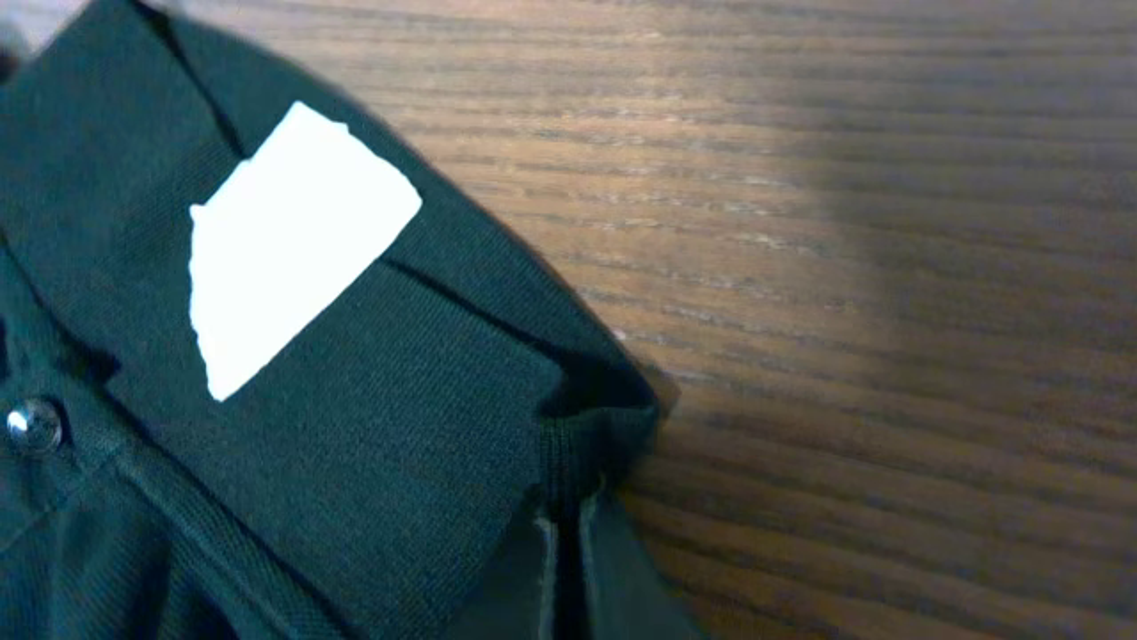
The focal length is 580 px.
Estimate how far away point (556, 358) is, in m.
0.11
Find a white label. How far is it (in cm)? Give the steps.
Pixel: (313, 205)
Opposite edges: (192, 323), (367, 148)
Apparent size = √((367 − 192)² + (323 − 148)²) = 247 px
Physical size ≈ 5.6 cm
Distance = focal length × physical size / apparent size = 580 × 5.6 / 247 = 13.1 cm
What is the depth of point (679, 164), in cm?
12.0
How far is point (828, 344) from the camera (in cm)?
10.2
